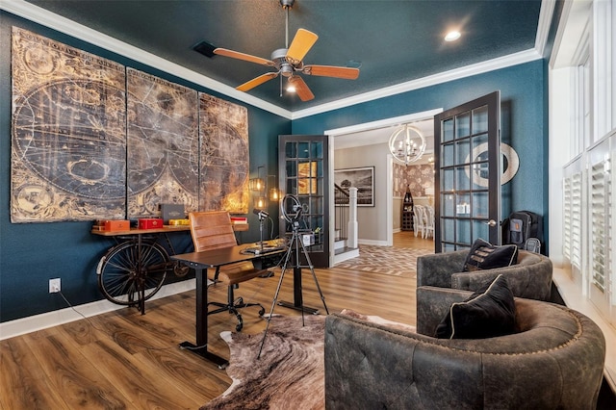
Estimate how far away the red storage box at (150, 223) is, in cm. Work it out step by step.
Endpoints: (137, 224), (163, 223)
True size ≈ 27.8 cm
Size in the image = √((163 - 137)² + (224 - 223)²) = 26 px
Focal length ≈ 290 px
Distance = focal length × true size / size in the image = 290 × 27.8 / 26 = 310.1 cm
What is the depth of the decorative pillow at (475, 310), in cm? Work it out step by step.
Endpoints: (438, 325), (517, 325)
True size ≈ 24.9 cm
Size in the image = 517 - 438 = 79 px
Distance = focal length × true size / size in the image = 290 × 24.9 / 79 = 91.4 cm
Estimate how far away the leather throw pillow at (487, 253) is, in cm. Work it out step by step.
Endpoints: (466, 257), (517, 257)
True size ≈ 34.0 cm
Size in the image = 517 - 466 = 51 px
Distance = focal length × true size / size in the image = 290 × 34.0 / 51 = 193.3 cm
